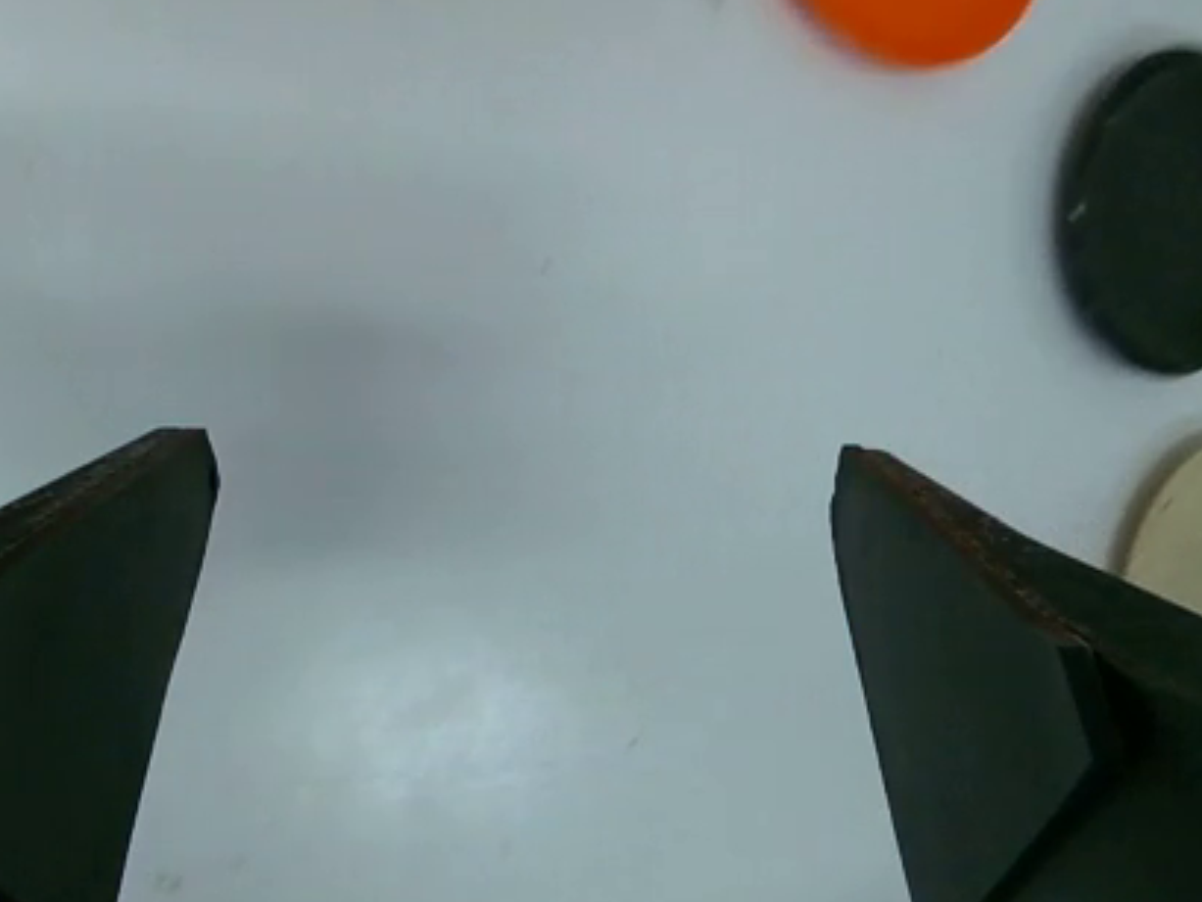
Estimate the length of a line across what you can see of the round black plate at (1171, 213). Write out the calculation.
Actual span ≈ 14.4 cm
Edges: (1171, 51), (1171, 371)
Apparent span = 371 − 51 = 320 px
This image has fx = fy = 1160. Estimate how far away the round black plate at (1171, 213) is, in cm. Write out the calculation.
Depth = focal length × actual span / apparent span = 1160 × 14.4 / 320 = 52.2 cm
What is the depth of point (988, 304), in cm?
48.6
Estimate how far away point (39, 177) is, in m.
0.31
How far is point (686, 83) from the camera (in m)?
0.40
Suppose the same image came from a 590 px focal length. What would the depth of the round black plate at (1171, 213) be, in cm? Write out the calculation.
Depth = focal length × actual span / apparent span = 590 × 14.4 / 320 = 26.6 cm
